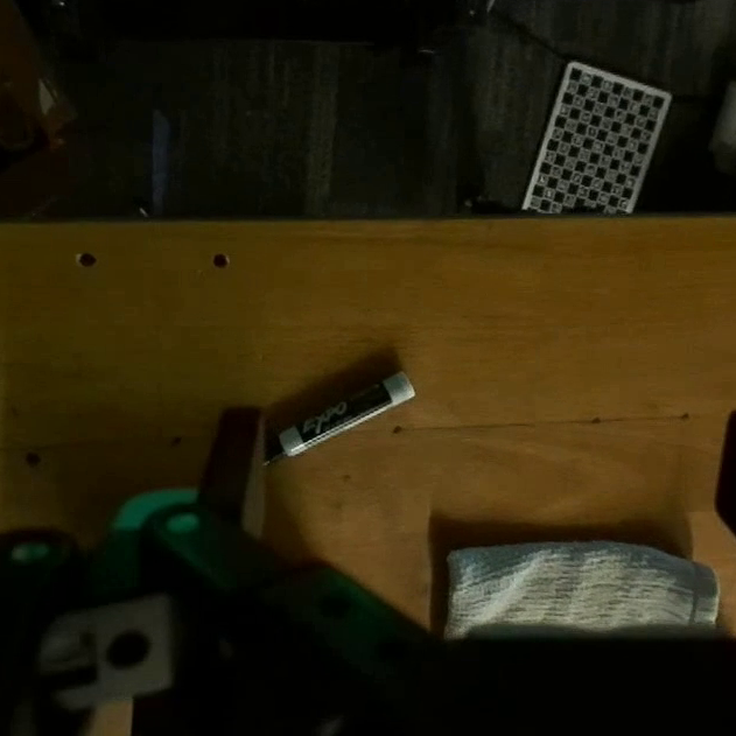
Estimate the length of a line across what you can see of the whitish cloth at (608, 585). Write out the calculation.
Physical size ≈ 19.3 cm
Opposite edges: (451, 592), (716, 581)
Apparent size = √((716 - 451)² + (592 - 581)²) = 265 px
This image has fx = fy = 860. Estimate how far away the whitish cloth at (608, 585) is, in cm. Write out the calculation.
Distance from the camera = focal length × physical size / apparent size = 860 × 19.3 / 265 = 62.6 cm
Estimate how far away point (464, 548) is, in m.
0.60
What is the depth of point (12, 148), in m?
1.24
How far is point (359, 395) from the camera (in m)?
0.56
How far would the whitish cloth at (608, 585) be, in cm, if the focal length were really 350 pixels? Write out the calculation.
Distance from the camera = focal length × physical size / apparent size = 350 × 19.3 / 265 = 25.5 cm
